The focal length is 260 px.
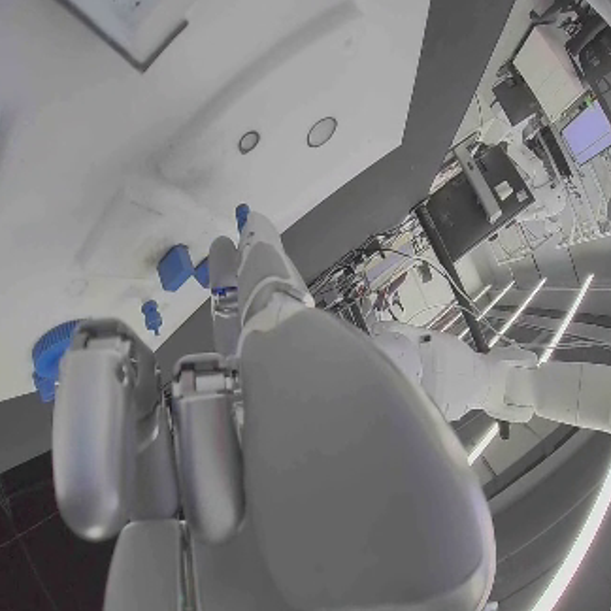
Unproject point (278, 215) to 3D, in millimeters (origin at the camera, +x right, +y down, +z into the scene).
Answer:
(-26, -66, 229)

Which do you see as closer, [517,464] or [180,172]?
[180,172]

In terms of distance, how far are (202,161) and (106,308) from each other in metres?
0.127

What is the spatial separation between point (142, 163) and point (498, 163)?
5.252 ft

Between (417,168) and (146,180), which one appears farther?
(417,168)

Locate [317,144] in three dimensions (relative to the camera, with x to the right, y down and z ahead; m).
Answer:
(0.007, -0.089, 0.163)

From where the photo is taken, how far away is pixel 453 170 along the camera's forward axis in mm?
1187

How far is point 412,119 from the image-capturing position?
209 millimetres

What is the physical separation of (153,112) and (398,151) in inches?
9.96

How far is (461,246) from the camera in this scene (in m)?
1.133

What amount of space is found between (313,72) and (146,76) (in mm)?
77

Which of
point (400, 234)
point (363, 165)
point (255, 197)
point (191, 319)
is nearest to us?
point (255, 197)

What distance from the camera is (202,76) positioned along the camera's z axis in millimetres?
84

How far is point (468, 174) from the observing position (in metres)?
1.023

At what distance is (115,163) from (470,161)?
1.389 metres

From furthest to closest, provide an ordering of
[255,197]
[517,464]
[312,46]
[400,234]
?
[517,464] > [400,234] > [255,197] > [312,46]

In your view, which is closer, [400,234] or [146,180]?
[146,180]

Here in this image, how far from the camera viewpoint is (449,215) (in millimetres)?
1158

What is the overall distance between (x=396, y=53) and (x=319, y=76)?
5.8 centimetres

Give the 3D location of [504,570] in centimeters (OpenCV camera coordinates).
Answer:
(197.4, 210.5, 147.6)

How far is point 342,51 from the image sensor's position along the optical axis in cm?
10.5

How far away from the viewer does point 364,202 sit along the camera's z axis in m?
0.351

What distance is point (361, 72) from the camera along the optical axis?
0.406 ft
